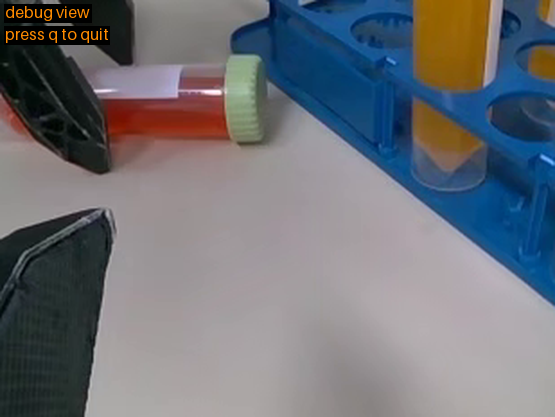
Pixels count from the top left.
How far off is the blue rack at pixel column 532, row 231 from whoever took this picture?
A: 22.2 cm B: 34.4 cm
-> A
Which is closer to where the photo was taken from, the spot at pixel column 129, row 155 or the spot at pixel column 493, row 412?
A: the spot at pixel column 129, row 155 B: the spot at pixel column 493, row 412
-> B
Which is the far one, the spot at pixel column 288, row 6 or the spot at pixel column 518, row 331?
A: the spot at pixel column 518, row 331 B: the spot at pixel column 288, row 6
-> B
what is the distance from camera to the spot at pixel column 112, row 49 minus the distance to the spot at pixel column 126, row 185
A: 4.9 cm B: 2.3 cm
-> A
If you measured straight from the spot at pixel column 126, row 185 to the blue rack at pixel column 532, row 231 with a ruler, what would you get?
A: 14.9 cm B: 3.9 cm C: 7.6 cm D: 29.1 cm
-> A
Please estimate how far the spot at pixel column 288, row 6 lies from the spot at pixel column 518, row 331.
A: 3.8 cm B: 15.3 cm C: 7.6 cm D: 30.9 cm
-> B
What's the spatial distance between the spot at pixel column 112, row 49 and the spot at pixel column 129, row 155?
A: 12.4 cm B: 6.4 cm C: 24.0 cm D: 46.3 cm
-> B
